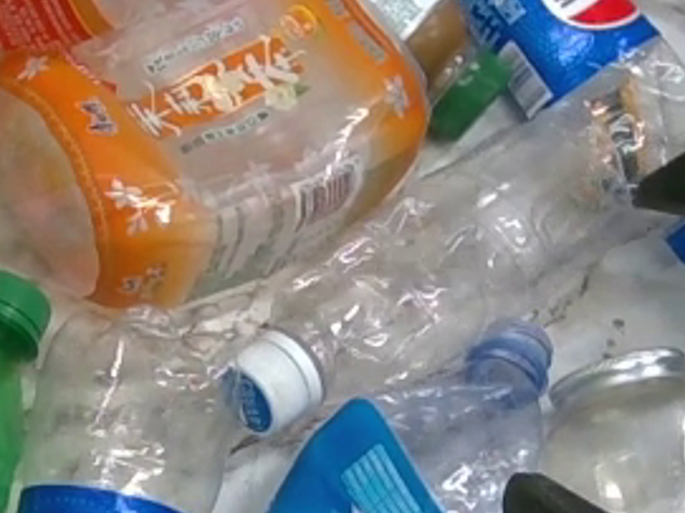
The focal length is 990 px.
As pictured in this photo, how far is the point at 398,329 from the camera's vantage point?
409 mm

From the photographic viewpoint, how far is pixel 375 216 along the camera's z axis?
434 millimetres

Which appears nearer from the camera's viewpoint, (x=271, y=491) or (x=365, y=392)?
(x=271, y=491)

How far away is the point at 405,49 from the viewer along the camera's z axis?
0.389 meters

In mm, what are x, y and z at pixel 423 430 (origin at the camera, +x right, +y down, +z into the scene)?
(30, 66, 375)

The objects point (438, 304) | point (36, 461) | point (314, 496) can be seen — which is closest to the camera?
point (36, 461)

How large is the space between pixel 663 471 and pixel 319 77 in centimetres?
18.8

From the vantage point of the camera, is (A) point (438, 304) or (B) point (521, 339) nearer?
(B) point (521, 339)

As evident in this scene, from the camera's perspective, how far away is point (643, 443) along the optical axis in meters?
0.362

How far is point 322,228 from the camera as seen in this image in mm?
368

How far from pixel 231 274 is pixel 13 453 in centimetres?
10.6

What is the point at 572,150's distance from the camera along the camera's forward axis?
0.460 meters

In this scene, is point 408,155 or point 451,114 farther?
point 451,114

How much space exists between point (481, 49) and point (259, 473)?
0.208 meters

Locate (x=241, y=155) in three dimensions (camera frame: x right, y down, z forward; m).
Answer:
(-0.035, -0.034, 0.343)

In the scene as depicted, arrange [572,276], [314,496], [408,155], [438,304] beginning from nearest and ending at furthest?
[314,496], [408,155], [438,304], [572,276]

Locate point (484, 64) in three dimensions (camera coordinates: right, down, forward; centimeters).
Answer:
(5.9, -8.0, 43.8)

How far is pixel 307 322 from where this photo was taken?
39.6 centimetres

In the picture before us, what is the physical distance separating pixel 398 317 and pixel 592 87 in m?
0.140

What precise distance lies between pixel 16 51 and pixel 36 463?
14.0cm

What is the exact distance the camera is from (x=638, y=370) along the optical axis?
0.369m

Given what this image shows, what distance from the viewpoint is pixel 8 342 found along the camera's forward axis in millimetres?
304
